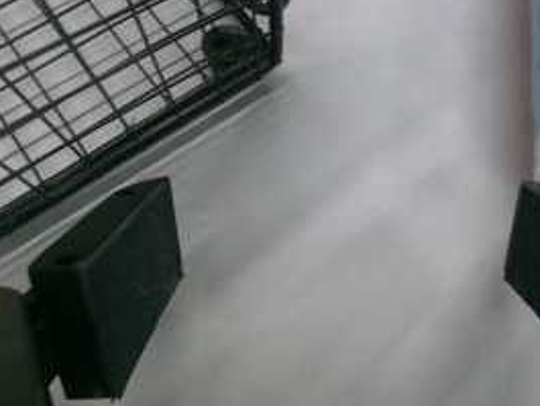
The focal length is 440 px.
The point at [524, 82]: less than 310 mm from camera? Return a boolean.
true
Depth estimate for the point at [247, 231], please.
approximately 121 mm
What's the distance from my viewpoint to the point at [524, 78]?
approximately 135 mm
